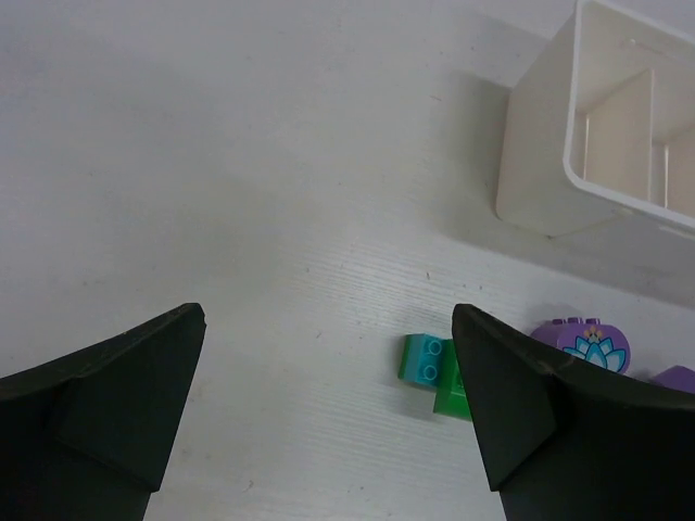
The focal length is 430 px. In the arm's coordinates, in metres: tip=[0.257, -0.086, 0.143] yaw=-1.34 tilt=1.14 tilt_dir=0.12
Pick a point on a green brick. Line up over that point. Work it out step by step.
Green brick: at (450, 402)
Spot straight below the gripper: (292, 339)
Gap right in the picture ≈ 0.089 m
Gap up in the picture ≈ -0.039 m
Picture right, in the arm's axes = (cos(yaw), sin(yaw)) = (cos(-1.34), sin(-1.34)) = (0.229, -0.973)
Picture up, in the arm's axes = (-sin(yaw), cos(yaw)) = (0.973, 0.229)
Move = gap right × picture right + gap up × picture up = 0.089 × (0.229, -0.973) + (-0.039) × (0.973, 0.229) = (-0.018, -0.096) m
New position = tip + move = (0.257, -0.086) + (-0.018, -0.096) = (0.239, -0.182) m
Length of the move = √((-0.018)² + (-0.096)²) = 0.098 m
Lined up already (within 0.02 m)? 0.098 ≥ 0.02, so no
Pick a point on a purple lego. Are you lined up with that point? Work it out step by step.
Purple lego: at (597, 342)
Spot straight below the gripper: (292, 339)
Gap right in the picture ≈ 0.214 m
Gap up in the picture ≈ -0.003 m
Picture right, in the arm's axes = (cos(yaw), sin(yaw)) = (cos(-1.34), sin(-1.34)) = (0.229, -0.973)
Picture up, in the arm's axes = (-sin(yaw), cos(yaw)) = (0.973, 0.229)
Move = gap right × picture right + gap up × picture up = 0.214 × (0.229, -0.973) + (-0.003) × (0.973, 0.229) = (0.046, -0.209) m
New position = tip + move = (0.257, -0.086) + (0.046, -0.209) = (0.303, -0.295) m
Length of the move = √(0.046² + (-0.209)²) = 0.214 m
Lined up (within 0.02 m)? 0.214 ≥ 0.02, so no
